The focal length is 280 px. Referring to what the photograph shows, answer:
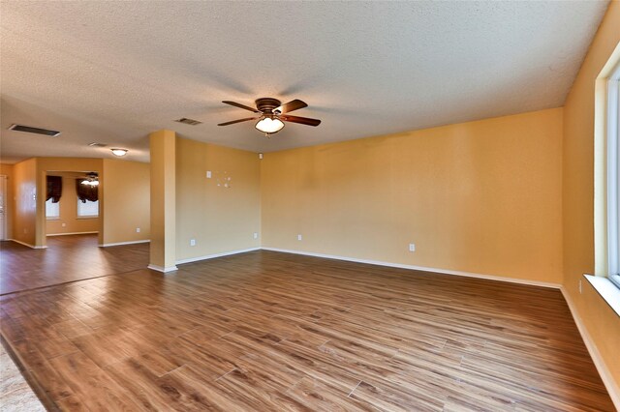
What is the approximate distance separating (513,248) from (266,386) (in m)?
3.91

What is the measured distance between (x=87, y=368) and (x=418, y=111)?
14.3 feet

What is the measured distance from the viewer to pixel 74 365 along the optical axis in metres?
2.02

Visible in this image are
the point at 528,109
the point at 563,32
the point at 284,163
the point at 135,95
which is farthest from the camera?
the point at 284,163

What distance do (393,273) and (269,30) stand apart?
3.93 metres

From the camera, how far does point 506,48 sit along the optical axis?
226cm

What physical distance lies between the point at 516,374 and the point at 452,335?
59 centimetres

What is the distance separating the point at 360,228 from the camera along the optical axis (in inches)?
215

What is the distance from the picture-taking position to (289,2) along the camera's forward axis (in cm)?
174

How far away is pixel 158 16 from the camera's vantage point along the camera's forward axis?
185 centimetres

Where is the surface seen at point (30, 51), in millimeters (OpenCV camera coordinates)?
(-2260, -1249, 2246)

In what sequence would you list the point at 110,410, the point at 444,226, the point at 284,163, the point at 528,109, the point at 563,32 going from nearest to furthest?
the point at 110,410 → the point at 563,32 → the point at 528,109 → the point at 444,226 → the point at 284,163

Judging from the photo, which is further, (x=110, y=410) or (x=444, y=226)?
(x=444, y=226)

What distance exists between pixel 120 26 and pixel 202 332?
2.52 meters

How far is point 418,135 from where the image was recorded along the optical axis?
4.81 meters

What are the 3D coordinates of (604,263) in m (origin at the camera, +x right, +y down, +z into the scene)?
(2.20, 0.43, 2.08)

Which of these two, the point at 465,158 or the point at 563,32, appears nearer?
the point at 563,32

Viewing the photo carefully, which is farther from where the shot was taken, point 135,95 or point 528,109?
point 528,109

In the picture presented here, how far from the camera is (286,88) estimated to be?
299 centimetres

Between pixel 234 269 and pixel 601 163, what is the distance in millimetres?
4763

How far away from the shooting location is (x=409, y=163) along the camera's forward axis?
4.90 meters

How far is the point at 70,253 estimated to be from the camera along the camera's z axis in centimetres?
662

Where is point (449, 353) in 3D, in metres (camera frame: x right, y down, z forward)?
(1.08, 1.15, 2.17)
